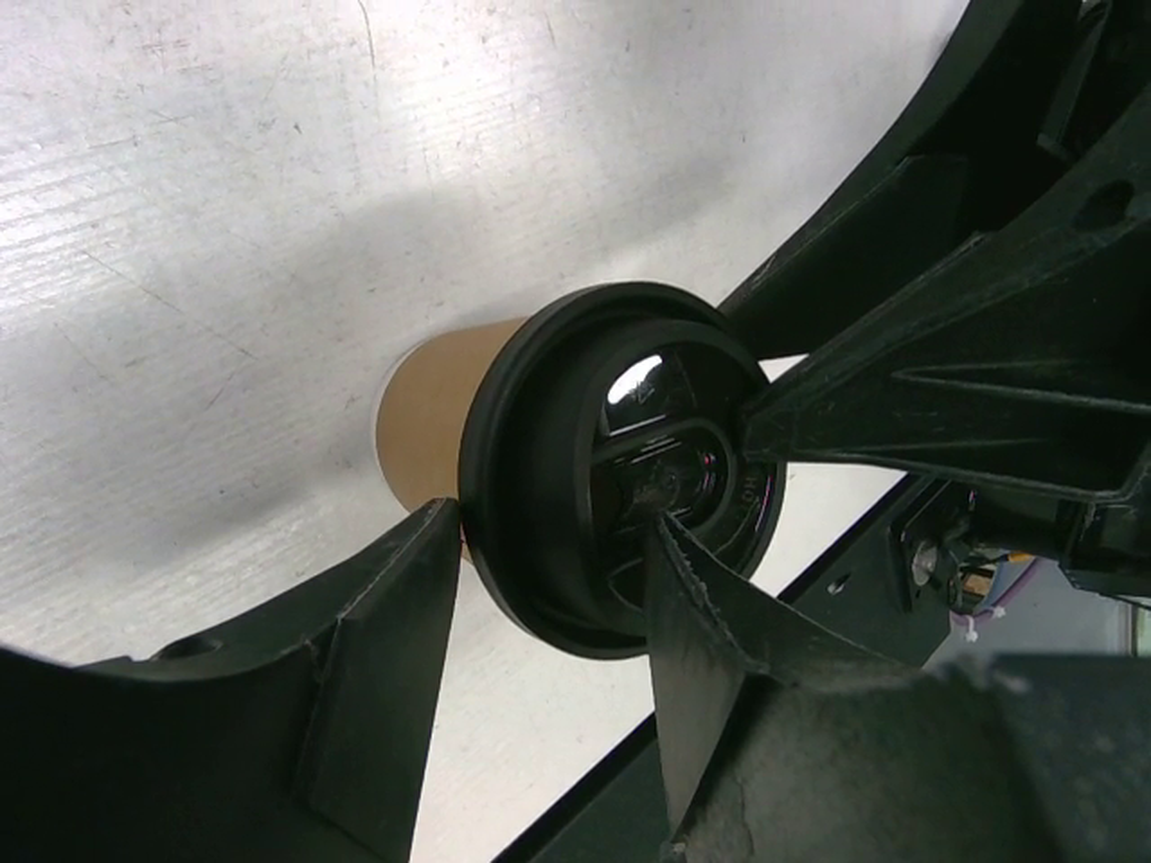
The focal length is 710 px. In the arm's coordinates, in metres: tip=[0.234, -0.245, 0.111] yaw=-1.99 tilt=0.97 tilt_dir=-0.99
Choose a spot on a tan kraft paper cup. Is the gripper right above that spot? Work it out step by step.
Tan kraft paper cup: at (434, 385)
Where the gripper would land: (548, 520)
Error right in the image: about 0.004 m
Error up in the image: about 0.026 m
Image right, in the arm's axes = (cos(yaw), sin(yaw)) = (cos(-1.99), sin(-1.99)) = (-0.407, -0.913)
Image up, in the arm's axes = (-sin(yaw), cos(yaw)) = (0.913, -0.407)
Move = error right * image right + error up * image up = 0.004 * (-0.407, -0.913) + 0.026 * (0.913, -0.407) = (0.022, -0.014) m
Target = tip + move = (0.234, -0.245) + (0.022, -0.014) = (0.256, -0.259) m
Distance to move = sqrt(0.022^2 + (-0.014)^2) = 0.026 m
Lined up (within 0.02 m)? 0.026 >= 0.02, so no
